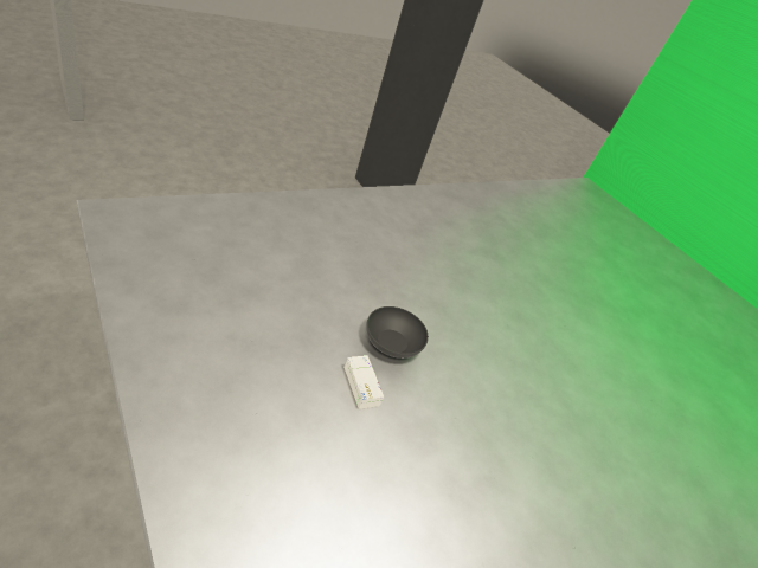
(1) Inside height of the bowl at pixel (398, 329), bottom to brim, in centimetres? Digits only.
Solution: 2.6
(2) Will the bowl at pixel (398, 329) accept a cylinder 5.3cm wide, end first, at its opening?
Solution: Yes
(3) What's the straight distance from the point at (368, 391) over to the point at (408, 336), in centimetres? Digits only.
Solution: 13.8
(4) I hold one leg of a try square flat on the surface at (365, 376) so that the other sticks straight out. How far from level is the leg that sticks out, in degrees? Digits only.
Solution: 90
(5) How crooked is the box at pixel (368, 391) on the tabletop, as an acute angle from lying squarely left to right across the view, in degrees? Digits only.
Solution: 70
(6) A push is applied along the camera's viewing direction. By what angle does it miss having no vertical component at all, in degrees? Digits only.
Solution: 39
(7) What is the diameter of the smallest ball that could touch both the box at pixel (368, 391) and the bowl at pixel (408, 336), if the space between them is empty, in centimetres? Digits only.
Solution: 2.1
